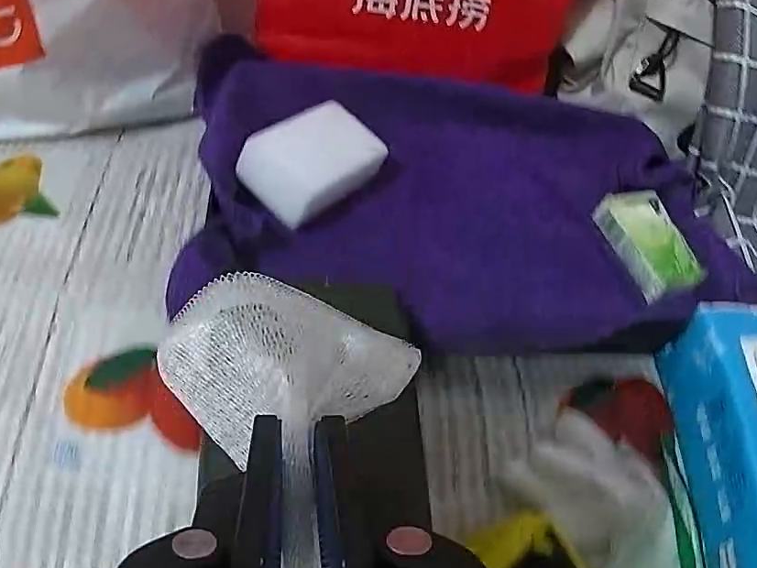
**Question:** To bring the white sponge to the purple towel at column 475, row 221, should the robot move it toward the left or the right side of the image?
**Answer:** right

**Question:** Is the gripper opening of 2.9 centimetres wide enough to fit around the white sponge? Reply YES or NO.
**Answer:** NO

